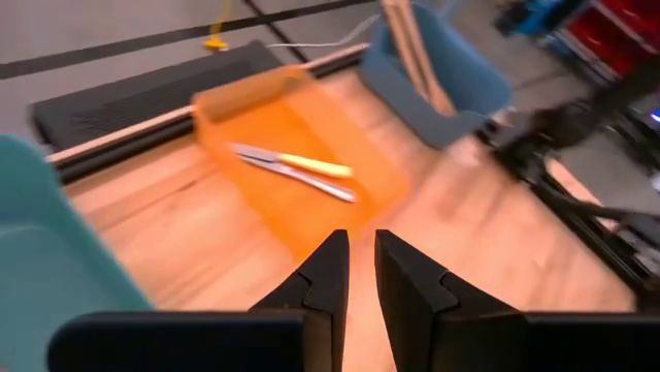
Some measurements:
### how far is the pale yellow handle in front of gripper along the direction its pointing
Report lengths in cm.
about 37.6cm

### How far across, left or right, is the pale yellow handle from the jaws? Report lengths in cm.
0.4cm to the left

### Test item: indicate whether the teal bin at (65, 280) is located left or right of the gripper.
left

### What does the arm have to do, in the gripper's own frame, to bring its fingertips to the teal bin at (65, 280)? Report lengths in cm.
26.0cm to the left, 13.0cm down, 16.3cm forward

